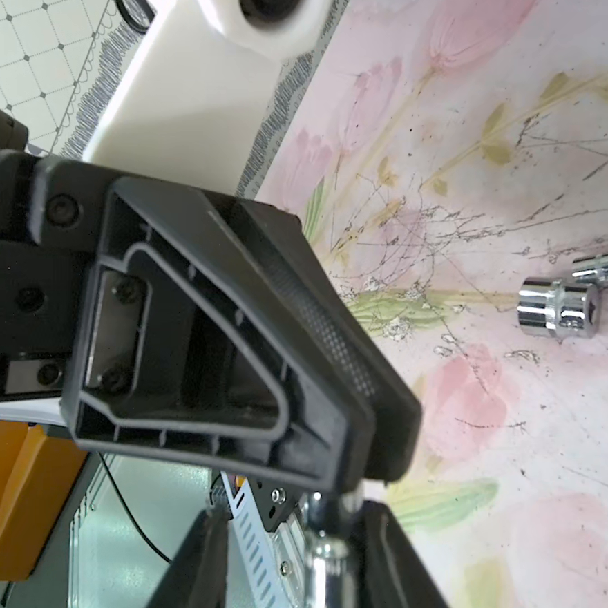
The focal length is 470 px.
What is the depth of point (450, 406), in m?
0.313
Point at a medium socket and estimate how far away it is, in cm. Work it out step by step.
Position in the image: (557, 307)
Opposite edges: (555, 338), (561, 280)
Size in pixels = sqrt((561 - 555)**2 + (338 - 280)**2) = 58 px
Actual size ~ 2.9 cm
Depth = focal length * actual size / size in pixels = 470 * 2.9 / 58 = 23.5 cm
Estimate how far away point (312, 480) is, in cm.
8.3
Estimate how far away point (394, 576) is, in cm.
7.2
